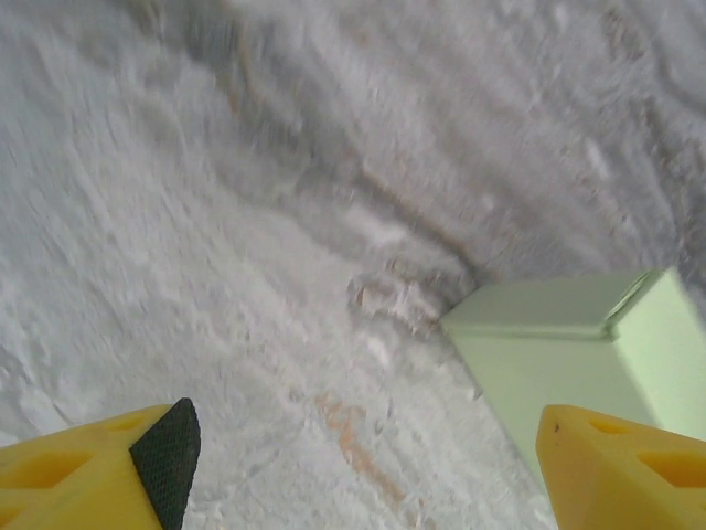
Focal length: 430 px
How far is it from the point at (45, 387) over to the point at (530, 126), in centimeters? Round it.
Just about 30cm.
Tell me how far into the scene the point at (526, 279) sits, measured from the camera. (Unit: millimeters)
Depth: 274mm.
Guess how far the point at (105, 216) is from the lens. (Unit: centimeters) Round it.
About 18cm from the camera.
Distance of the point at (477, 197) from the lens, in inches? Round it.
Roughly 10in from the viewpoint.
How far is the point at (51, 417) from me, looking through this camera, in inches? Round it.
The camera is 6in from the point at (51, 417).
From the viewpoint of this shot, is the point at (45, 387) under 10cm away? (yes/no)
No.
